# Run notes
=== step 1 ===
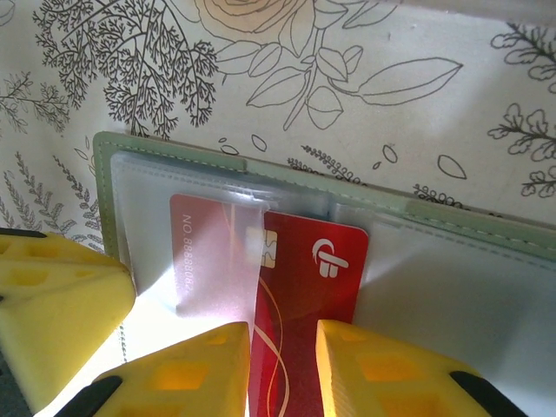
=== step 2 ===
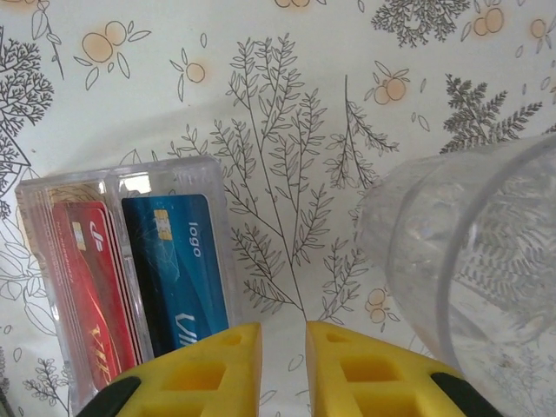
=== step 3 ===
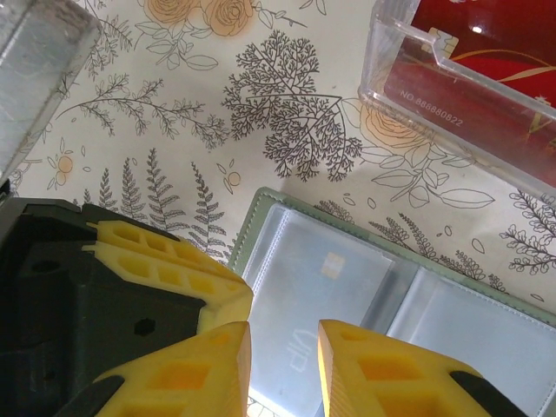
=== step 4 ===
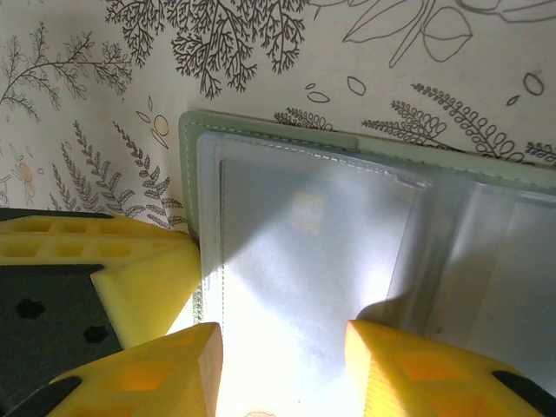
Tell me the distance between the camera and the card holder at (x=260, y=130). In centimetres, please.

9.8 cm

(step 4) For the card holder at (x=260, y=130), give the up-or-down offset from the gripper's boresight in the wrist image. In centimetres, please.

5.0 cm up

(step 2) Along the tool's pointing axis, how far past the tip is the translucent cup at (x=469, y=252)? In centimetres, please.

7.8 cm

